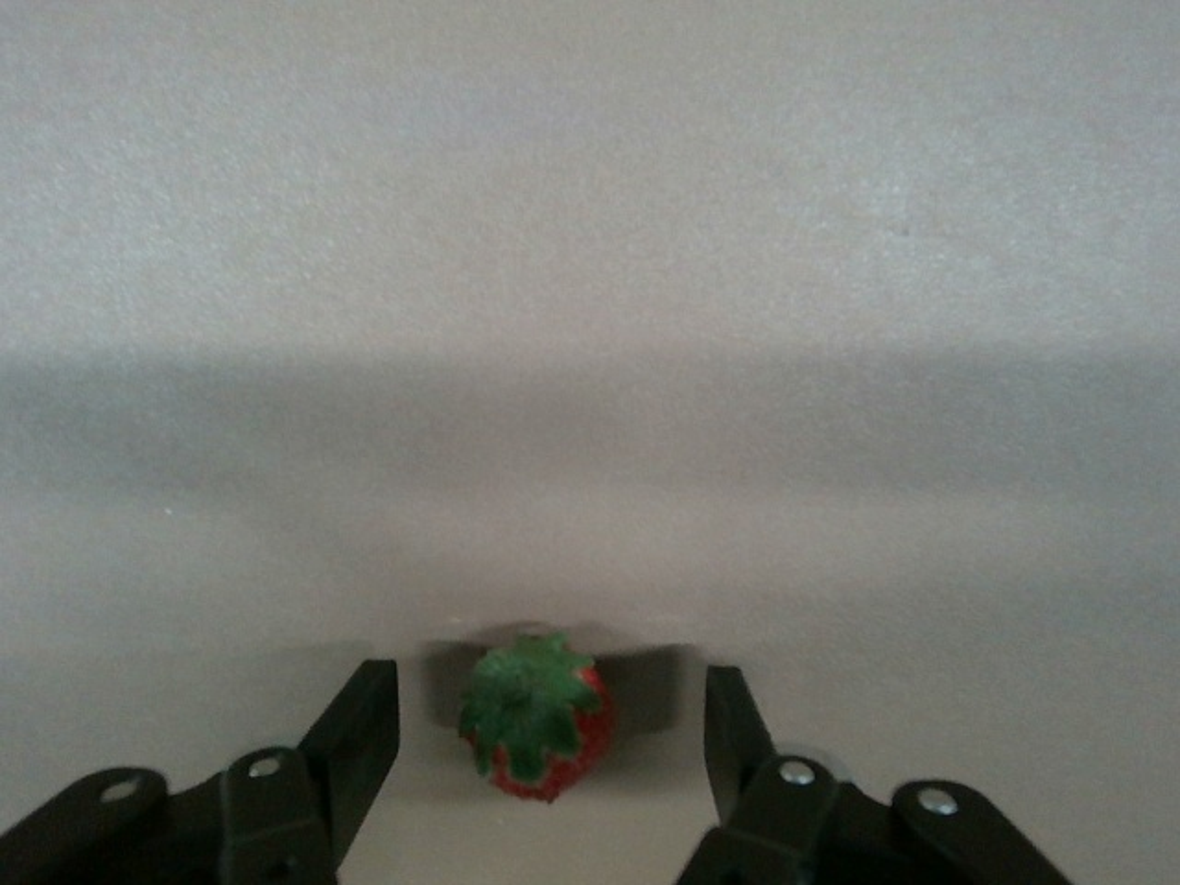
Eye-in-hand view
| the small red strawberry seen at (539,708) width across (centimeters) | 3.2 |
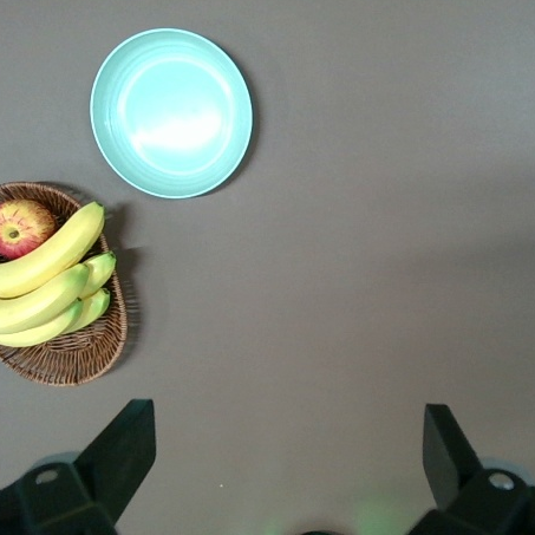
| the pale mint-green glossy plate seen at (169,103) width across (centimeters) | 19.9 |
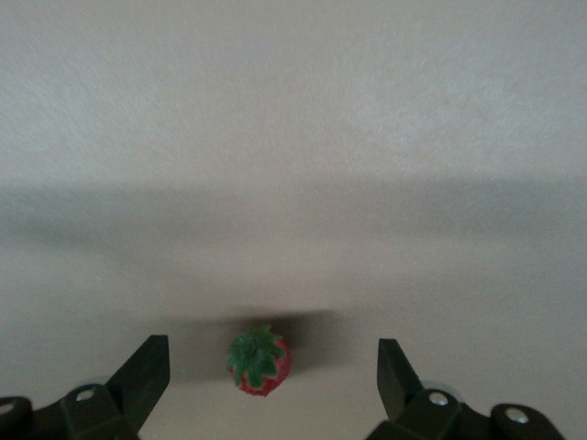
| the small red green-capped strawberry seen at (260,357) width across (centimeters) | 3.1 |
